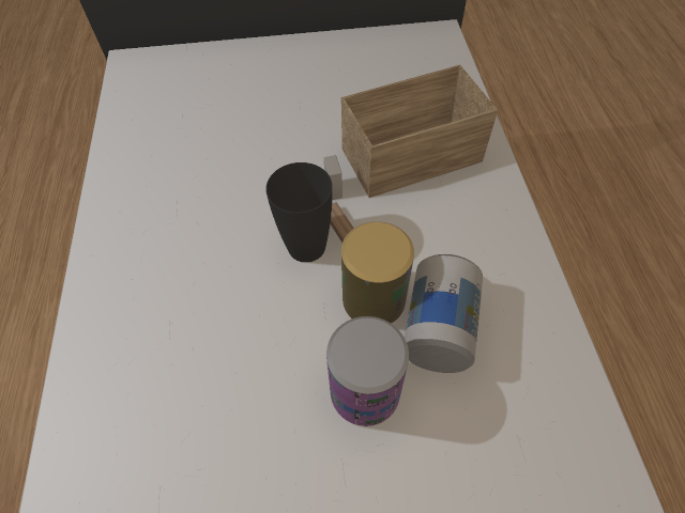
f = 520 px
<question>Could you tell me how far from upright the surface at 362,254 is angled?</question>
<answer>Around 90°</answer>
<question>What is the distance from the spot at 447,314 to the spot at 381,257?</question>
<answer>Around 8.8 centimeters</answer>
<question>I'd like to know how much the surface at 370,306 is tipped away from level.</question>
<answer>Around 90°</answer>
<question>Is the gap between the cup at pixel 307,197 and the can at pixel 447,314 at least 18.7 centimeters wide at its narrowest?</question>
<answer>Nope</answer>
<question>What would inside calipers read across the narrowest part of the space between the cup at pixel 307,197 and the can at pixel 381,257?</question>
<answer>Around 4.1 centimeters</answer>
